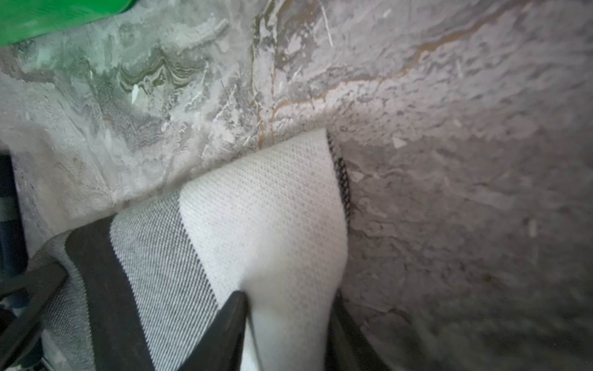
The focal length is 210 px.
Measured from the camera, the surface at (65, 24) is 15.7 cm away.
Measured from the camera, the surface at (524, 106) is 6.3 cm away.
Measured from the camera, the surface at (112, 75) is 15.8 cm away.
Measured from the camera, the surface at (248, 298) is 8.3 cm away.
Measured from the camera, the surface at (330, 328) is 7.5 cm away.
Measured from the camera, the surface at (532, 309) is 6.7 cm away.
